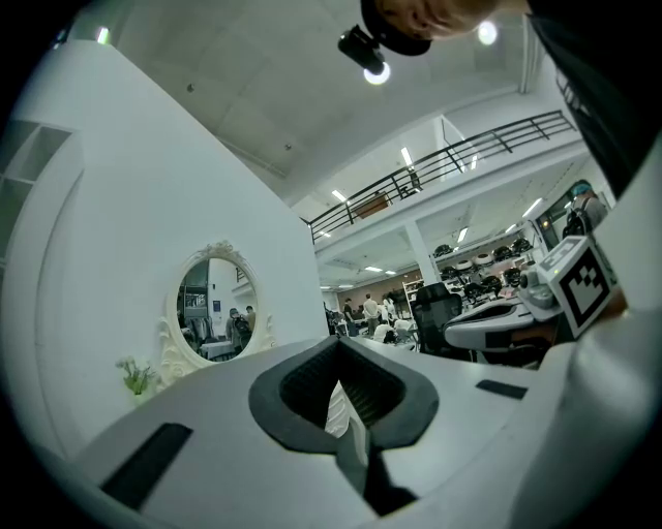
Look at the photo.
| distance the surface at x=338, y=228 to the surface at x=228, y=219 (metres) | 3.16 |
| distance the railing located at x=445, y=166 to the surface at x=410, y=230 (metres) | 1.75 |
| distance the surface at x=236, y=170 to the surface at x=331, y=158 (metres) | 3.95 |
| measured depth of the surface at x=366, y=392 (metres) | 0.07 |
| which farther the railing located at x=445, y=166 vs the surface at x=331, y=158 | surface at x=331, y=158 |
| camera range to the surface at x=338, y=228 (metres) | 3.86 |
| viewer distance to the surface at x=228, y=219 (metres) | 0.87 |
